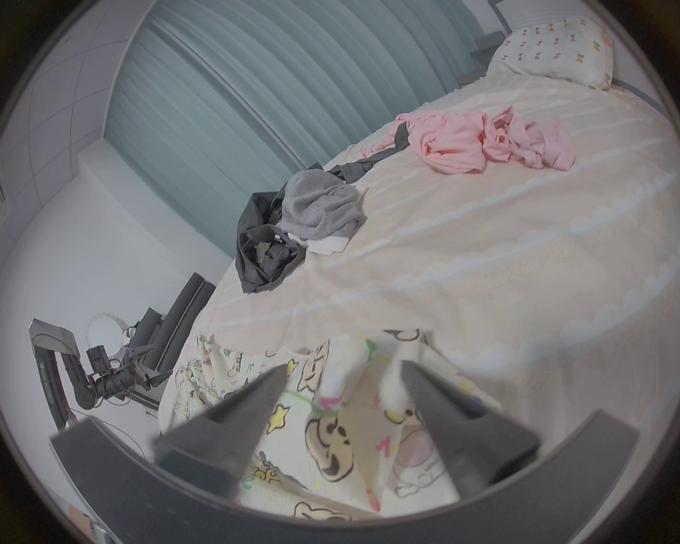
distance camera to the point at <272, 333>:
25.5 centimeters
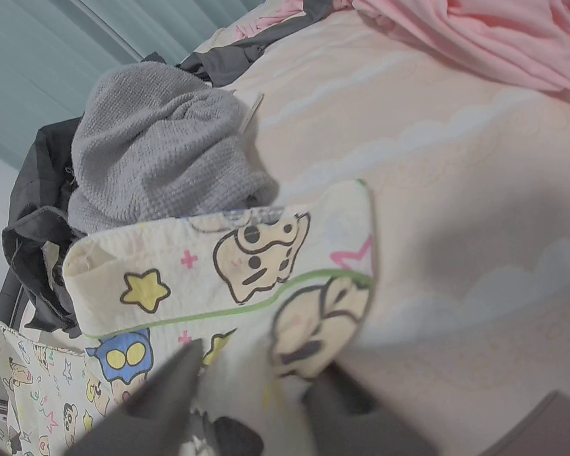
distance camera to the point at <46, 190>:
15.1 centimeters
